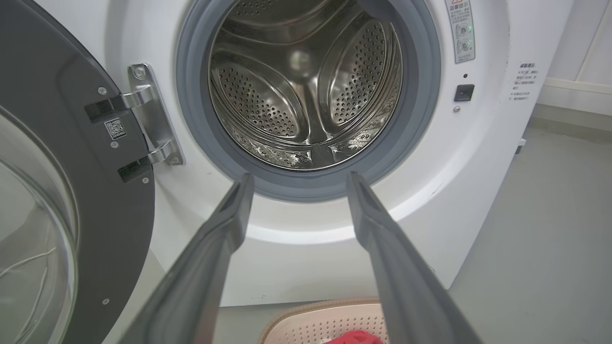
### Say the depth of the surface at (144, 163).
approx. 11.6 in

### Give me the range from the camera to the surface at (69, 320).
approx. 7.0 in

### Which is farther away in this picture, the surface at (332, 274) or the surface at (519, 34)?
the surface at (332, 274)

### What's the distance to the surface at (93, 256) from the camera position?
approx. 9.9 in

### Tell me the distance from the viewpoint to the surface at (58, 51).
approx. 7.8 in

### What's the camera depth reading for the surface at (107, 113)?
approx. 9.7 in

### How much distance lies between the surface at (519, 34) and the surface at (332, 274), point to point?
approx. 18.8 in

